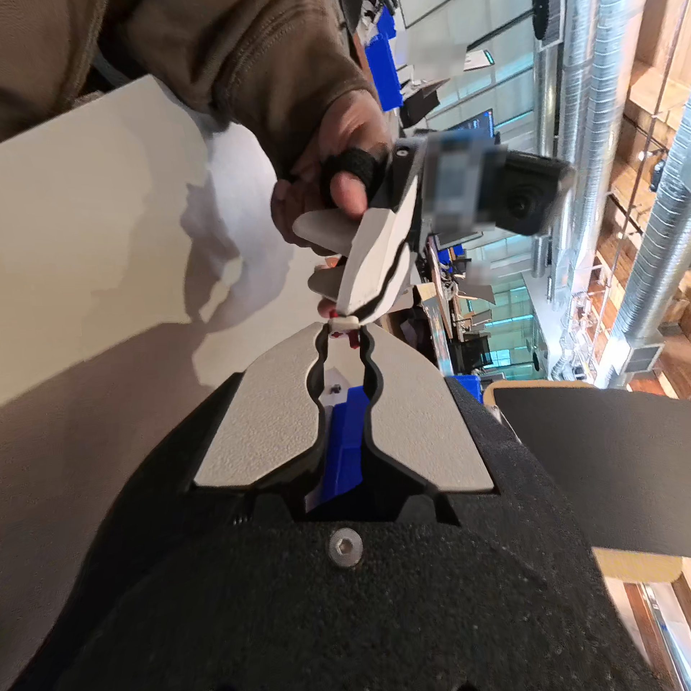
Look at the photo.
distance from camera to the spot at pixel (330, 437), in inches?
12.0 inches
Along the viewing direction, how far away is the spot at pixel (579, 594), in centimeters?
4.9 centimeters
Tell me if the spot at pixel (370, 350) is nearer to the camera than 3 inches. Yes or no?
No
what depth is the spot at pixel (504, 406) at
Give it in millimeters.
618 millimeters
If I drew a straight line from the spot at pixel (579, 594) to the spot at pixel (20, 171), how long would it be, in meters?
0.227 meters
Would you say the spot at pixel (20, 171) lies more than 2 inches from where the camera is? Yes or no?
Yes
